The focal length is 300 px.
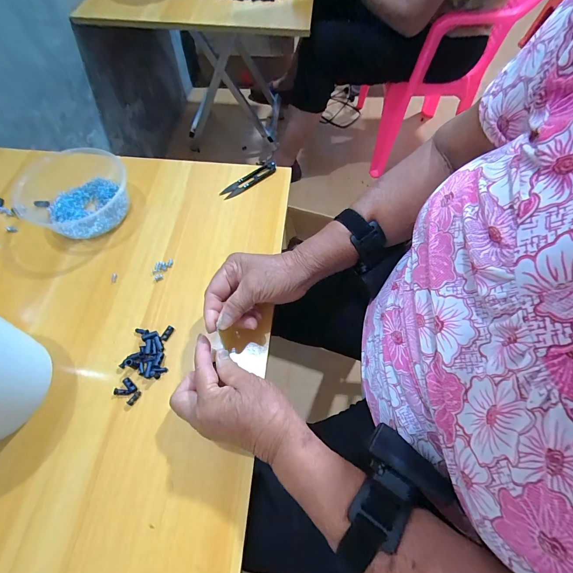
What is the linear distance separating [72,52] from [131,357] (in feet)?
2.896

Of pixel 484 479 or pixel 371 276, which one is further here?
pixel 371 276

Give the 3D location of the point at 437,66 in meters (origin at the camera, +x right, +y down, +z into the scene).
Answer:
(0.444, -0.645, 0.882)

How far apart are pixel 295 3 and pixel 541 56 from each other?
2.805ft

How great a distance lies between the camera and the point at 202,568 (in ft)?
0.888

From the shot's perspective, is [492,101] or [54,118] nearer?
[492,101]

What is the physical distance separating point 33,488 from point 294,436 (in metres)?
0.276

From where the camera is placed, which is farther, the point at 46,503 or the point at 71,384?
the point at 71,384

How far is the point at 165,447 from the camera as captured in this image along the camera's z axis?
1.034 ft

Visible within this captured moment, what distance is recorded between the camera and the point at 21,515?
11.39 inches

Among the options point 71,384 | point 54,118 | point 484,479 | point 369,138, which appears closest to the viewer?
point 484,479

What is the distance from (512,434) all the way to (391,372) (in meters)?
0.125

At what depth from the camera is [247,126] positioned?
126.6cm

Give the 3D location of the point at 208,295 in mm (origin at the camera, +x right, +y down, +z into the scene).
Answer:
(-85, 11, 328)

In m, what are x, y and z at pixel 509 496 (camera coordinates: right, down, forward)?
(0.119, 0.112, 0.154)

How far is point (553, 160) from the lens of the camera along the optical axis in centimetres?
16.4

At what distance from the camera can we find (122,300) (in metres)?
0.399

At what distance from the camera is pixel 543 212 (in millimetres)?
165

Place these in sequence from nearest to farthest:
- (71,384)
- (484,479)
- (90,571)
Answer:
(484,479)
(90,571)
(71,384)

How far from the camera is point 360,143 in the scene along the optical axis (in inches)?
51.01

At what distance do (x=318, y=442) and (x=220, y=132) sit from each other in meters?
1.301

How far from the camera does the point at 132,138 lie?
3.613 feet

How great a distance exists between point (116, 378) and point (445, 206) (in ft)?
1.256
